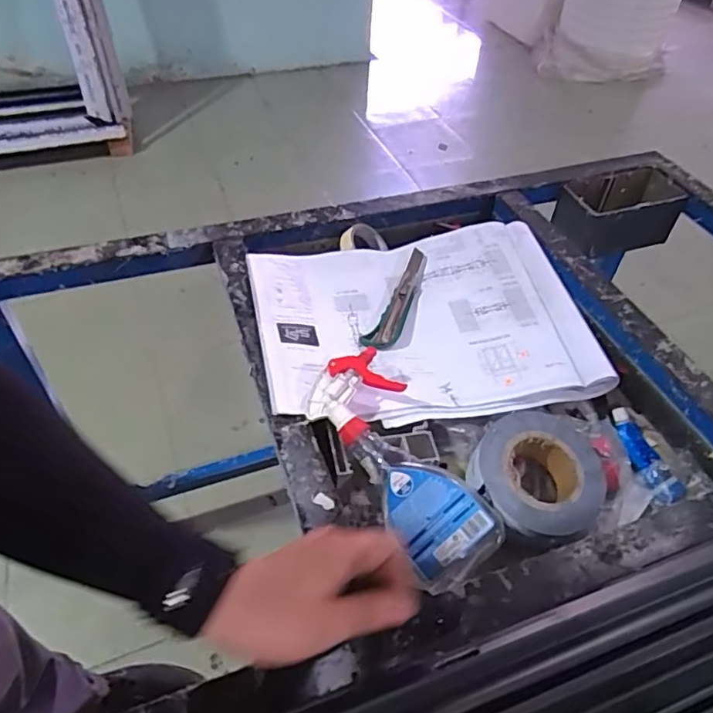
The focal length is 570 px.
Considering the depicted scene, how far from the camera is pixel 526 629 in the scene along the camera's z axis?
409 millimetres

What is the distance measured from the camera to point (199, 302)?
1934 millimetres

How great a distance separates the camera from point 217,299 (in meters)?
1.898

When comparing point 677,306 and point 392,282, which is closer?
point 392,282

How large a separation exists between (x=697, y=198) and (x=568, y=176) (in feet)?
0.771

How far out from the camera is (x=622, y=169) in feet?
3.467

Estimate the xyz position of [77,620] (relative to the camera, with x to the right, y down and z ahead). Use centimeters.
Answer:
(-57.5, 54.5, 120.3)

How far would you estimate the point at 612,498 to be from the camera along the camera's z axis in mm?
662

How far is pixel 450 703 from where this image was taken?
1.219ft

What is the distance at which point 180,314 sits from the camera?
6.391ft

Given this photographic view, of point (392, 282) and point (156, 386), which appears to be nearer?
point (392, 282)

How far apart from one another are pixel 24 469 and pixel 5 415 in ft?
0.119

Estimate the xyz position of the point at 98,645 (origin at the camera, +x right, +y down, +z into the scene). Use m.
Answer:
(-0.530, 0.594, 1.198)

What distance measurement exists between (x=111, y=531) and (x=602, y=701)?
359 millimetres

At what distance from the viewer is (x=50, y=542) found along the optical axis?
37.3 cm

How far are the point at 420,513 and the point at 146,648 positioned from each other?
929 mm

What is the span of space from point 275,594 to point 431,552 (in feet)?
0.815

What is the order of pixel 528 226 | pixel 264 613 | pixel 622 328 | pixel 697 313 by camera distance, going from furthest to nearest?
pixel 697 313 > pixel 528 226 > pixel 622 328 > pixel 264 613

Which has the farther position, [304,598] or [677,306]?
[677,306]

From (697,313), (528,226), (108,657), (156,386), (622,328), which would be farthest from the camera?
(697,313)

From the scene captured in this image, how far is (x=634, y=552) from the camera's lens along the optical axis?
54.9 centimetres

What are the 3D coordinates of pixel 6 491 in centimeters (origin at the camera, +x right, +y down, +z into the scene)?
(-21.9, 8.4, 36.5)

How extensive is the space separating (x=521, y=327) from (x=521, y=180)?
35.8 cm
